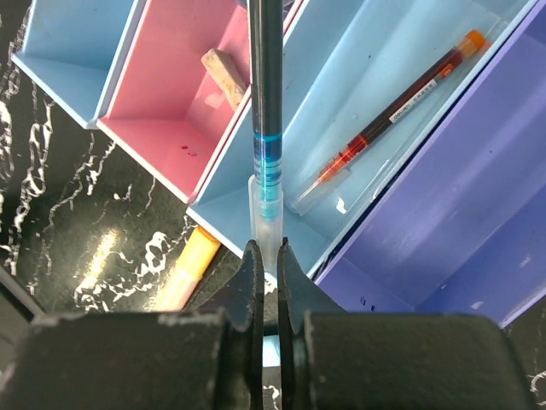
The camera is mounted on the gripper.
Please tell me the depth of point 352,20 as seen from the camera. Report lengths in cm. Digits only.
19.3
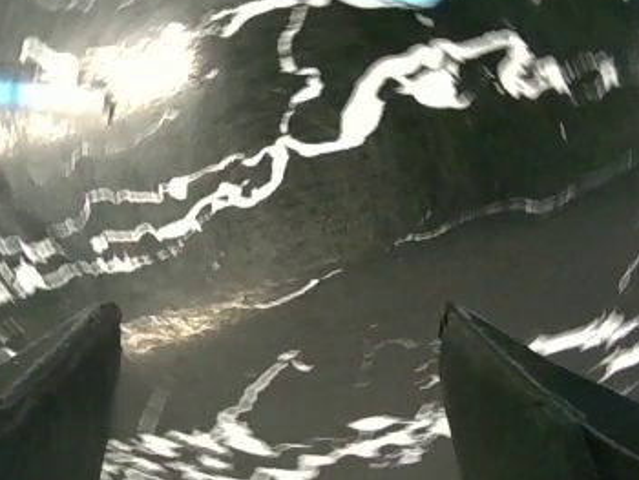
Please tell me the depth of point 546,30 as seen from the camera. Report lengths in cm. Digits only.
24.5
